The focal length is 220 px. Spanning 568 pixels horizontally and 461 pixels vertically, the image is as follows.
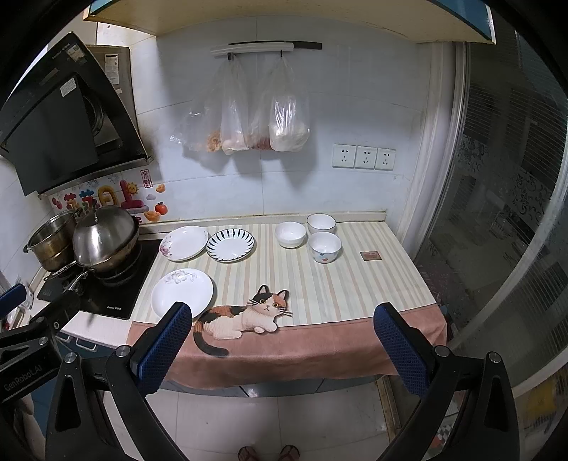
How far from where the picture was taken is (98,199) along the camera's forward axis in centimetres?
76.3

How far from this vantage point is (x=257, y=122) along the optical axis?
62.4cm

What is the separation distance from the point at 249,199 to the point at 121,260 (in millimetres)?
549

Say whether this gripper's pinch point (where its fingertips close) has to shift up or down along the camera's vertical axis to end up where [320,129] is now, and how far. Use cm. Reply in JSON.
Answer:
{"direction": "up", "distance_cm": 43.5}

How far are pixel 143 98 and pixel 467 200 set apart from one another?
1.207m

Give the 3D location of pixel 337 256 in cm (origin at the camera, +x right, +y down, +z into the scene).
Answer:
(19.9, 5.7, 78.6)

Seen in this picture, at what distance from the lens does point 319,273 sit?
727mm

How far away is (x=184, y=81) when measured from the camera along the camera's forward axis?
21.13 inches

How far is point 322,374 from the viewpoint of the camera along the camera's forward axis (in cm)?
56.8

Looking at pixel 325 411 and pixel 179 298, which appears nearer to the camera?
pixel 179 298

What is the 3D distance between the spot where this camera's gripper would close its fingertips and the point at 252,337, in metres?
0.475

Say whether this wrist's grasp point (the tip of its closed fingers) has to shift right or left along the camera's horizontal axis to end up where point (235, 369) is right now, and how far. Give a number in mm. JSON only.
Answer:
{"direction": "left", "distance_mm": 131}

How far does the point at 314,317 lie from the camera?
0.591 meters

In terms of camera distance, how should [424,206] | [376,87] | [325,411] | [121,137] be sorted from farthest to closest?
[325,411] → [424,206] → [376,87] → [121,137]

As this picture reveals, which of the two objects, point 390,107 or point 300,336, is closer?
point 300,336

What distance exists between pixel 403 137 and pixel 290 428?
150.7 cm

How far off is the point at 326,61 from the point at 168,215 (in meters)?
0.879

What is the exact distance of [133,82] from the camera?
487mm

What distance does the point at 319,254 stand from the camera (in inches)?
28.60

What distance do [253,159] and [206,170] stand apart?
0.186 metres

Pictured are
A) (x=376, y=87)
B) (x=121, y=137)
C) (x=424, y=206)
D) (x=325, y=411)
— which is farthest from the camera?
(x=325, y=411)

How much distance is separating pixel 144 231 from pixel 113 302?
41.2 centimetres

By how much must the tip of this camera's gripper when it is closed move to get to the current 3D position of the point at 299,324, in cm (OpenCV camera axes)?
(4.2, 19.4, 44.8)

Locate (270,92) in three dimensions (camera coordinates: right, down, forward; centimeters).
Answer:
(-4.0, -45.3, 55.5)

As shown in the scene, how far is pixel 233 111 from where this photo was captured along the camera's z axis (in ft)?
1.843

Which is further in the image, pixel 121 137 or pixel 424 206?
pixel 424 206

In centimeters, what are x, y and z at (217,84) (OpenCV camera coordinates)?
(-20.1, -48.0, 52.7)
